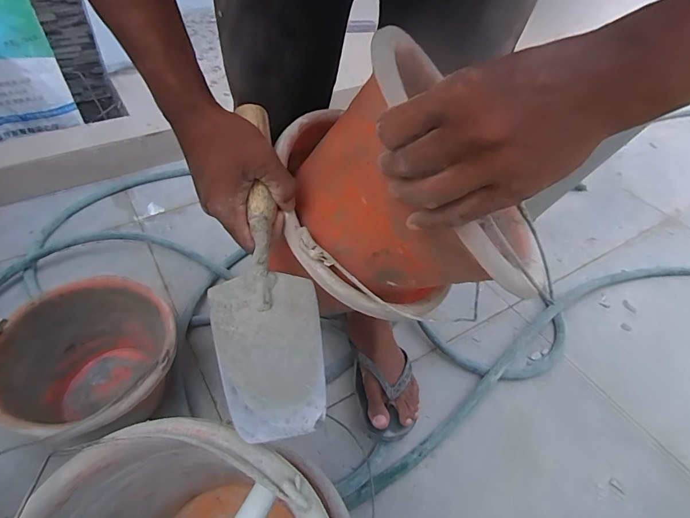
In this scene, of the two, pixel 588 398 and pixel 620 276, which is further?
pixel 620 276

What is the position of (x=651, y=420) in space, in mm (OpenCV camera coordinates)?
(486, 259, 692)

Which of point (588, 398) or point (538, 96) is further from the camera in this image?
point (588, 398)

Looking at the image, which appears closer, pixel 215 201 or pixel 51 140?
pixel 215 201

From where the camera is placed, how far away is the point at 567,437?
0.658 meters

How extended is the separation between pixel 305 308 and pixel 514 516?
48.2 cm

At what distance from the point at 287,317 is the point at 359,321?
347 millimetres

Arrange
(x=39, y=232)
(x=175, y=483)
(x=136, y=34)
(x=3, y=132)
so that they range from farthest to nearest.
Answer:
(x=3, y=132) > (x=39, y=232) > (x=175, y=483) > (x=136, y=34)

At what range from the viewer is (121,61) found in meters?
1.105

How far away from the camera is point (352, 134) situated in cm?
32.0

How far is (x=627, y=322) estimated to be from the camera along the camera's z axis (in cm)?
83.0

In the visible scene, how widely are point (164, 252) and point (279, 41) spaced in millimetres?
549

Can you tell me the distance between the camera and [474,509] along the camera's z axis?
58.5cm

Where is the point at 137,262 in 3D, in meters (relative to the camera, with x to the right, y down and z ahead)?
(-0.436, 0.007, 0.782)

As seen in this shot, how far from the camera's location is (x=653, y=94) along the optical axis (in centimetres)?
21.3

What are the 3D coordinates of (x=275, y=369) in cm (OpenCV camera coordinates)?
(-5.7, 8.8, 31.0)

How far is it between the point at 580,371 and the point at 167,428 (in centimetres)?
69.5

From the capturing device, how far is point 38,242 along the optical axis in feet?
2.492

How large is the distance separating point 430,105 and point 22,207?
98.1 cm

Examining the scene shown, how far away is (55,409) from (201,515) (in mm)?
322

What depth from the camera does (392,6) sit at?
1.497ft

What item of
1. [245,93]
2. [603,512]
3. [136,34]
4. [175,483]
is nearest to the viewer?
[136,34]

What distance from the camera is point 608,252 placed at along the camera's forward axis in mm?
955
